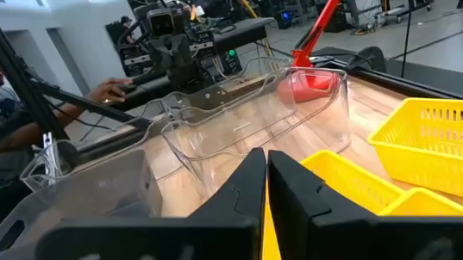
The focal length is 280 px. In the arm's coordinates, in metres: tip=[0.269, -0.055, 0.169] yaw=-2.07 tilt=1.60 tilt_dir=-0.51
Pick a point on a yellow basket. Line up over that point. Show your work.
Yellow basket: at (446, 141)
Spot straight below the gripper: below the picture
Error right in the picture ≈ 0.201 m
Error up in the picture ≈ 0.217 m
Picture right, in the arm's axes = (cos(yaw), sin(yaw)) = (cos(-2.07), sin(-2.07)) = (-0.479, -0.878)
Picture up, in the arm's axes = (-sin(yaw), cos(yaw)) = (0.878, -0.479)
Move = error right × picture right + error up × picture up = 0.201 × (-0.479, -0.878) + 0.217 × (0.878, -0.479) = (0.094, -0.280) m
Target = tip + move = (0.269, -0.055) + (0.094, -0.280) = (0.363, -0.335) m
Distance to move = √(0.094² + (-0.280)²) = 0.295 m
Already lined up (within 0.02 m)? 0.295 ≥ 0.02, so no
